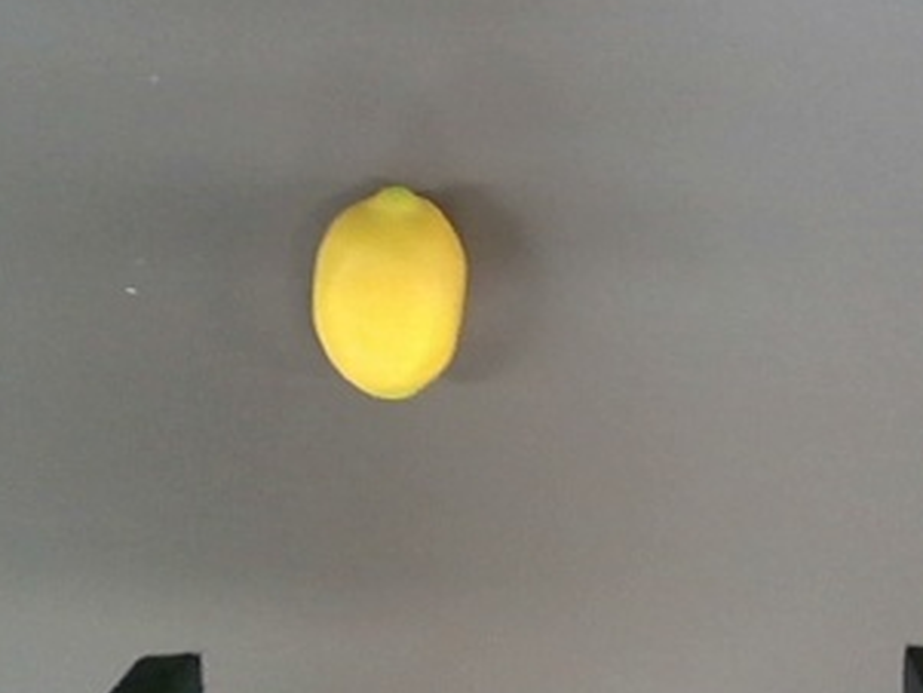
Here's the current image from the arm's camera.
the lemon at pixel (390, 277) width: 61 mm
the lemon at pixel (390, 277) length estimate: 87 mm
